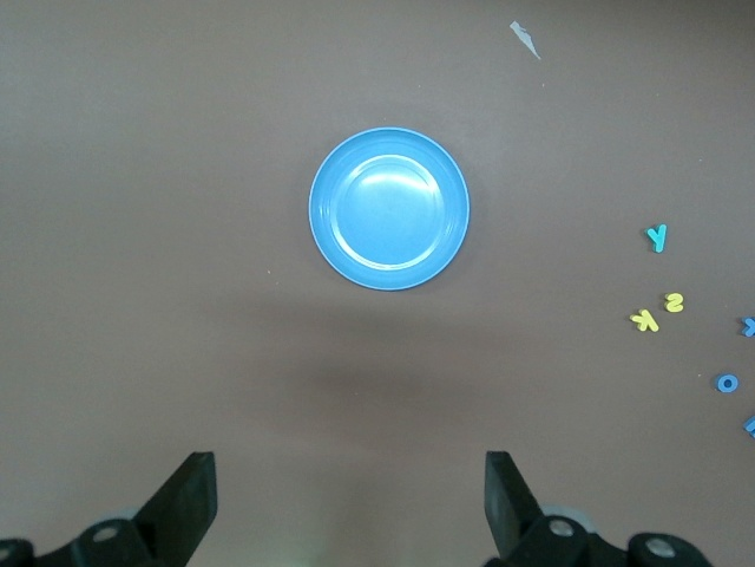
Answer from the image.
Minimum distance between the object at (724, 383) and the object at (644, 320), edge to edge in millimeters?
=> 108
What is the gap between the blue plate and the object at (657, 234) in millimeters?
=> 227
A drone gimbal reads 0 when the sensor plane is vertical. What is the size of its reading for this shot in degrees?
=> 81
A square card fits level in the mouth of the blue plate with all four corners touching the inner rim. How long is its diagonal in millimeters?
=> 183
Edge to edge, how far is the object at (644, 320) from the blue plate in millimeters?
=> 244
